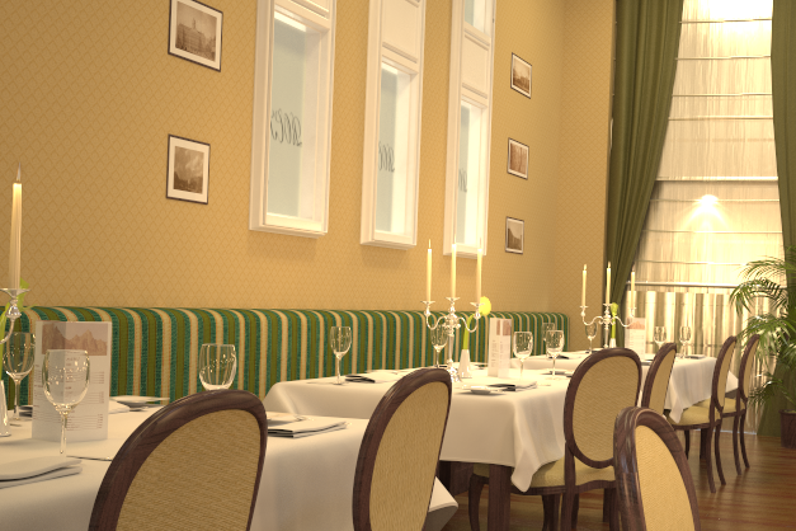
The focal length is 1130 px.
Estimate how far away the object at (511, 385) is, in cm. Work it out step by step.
Edges: (484, 384), (537, 385)
True span: about 21.6 cm
Span in pixels = sqrt((537 - 484)^2 + (385 - 384)^2) = 53 px
Depth = focal length * true span / span in pixels = 1130 * 21.6 / 53 = 460.5 cm
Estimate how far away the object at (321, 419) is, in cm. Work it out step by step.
Edges: (301, 419), (348, 422)
True span: about 13.2 cm
Span in pixels = sqrt((348 - 301)^2 + (422 - 419)^2) = 47 px
Depth = focal length * true span / span in pixels = 1130 * 13.2 / 47 = 317.4 cm
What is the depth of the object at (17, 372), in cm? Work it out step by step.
Edges: (21, 331), (17, 417)
True span: about 22.3 cm
Span in pixels = sqrt((21 - 17)^2 + (417 - 331)^2) = 86 px
Depth = focal length * true span / span in pixels = 1130 * 22.3 / 86 = 293.0 cm
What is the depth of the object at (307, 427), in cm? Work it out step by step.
Edges: (267, 431), (347, 423)
True span: about 21.0 cm
Span in pixels = sqrt((347 - 267)^2 + (431 - 423)^2) = 80 px
Depth = focal length * true span / span in pixels = 1130 * 21.0 / 80 = 296.6 cm
